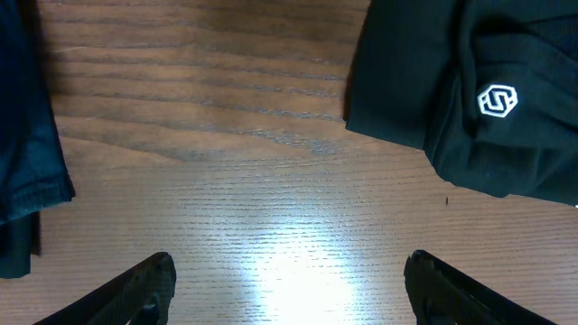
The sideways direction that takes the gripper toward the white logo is right.
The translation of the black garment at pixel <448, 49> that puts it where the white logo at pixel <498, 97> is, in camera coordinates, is 0.01 metres right, 0.03 metres down and 0.02 metres back.
